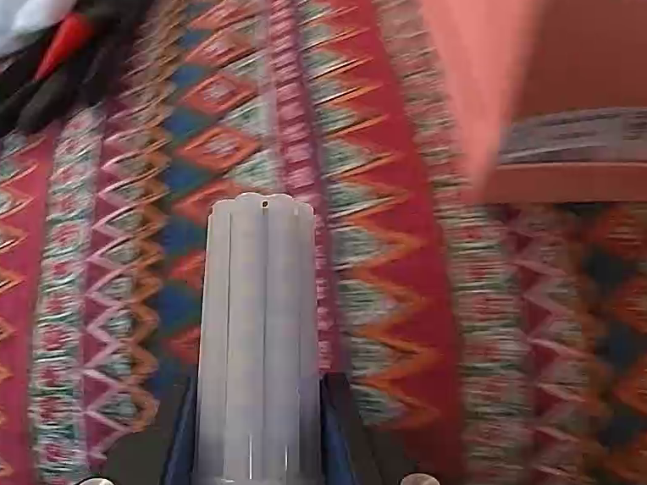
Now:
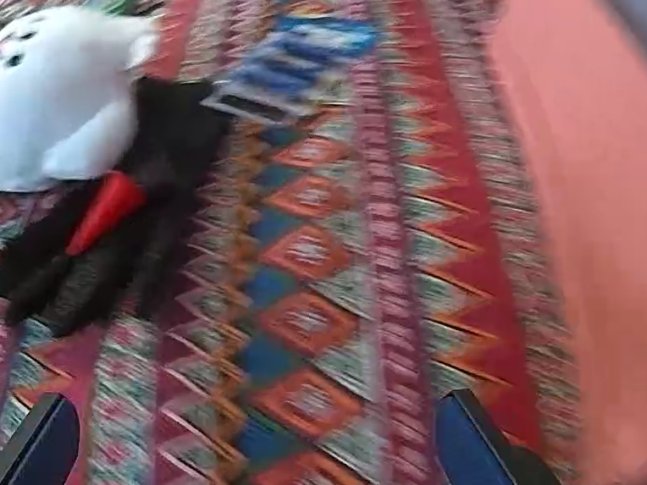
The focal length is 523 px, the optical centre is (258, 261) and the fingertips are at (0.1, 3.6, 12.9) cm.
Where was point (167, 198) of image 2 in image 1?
[110, 30]
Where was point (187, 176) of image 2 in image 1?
[126, 18]
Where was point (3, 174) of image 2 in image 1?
out of view
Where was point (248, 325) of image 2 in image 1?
[171, 104]
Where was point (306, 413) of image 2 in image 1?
[215, 154]
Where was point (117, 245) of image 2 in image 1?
[71, 66]
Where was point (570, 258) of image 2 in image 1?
[437, 22]
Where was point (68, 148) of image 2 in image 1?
[32, 6]
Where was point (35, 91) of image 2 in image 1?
out of view
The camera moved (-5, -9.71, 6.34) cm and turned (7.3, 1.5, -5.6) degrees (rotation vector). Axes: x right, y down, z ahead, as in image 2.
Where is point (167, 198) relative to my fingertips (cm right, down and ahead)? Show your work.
In image 1: (110, 30)
Lens distortion: too large to triangulate
Depth ≈ 29.7 cm
Right of the camera = (x − centre x) × depth / focal length = (167 − 258) × 29.7 / 523 = -5.2 cm
Down from the camera = (y − centre y) × depth / focal length = (198 − 261) × 29.7 / 523 = -3.6 cm
Offset = (right, down, depth) − fingertips = (-5.2, -3.6, 29.7) − (0.1, 3.6, 12.9) = (-5.3, -7.2, 16.8) cm
Between the fingers? no
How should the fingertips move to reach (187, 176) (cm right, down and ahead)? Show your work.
In image 1: (126, 18)
Lens distortion: too large to triangulate
Depth ≈ 31.9 cm
Right of the camera = (x − centre x) × depth / focal length = (187 − 258) × 31.9 / 523 = -4.3 cm
Down from the camera = (y − centre y) × depth / focal length = (176 − 261) × 31.9 / 523 = -5.2 cm
Offset = (right, down, depth) − fingertips = (-4.3, -5.2, 31.9) − (0.1, 3.6, 12.9) = (-4.4, -8.8, 19.0) cm
Between the fingers? no
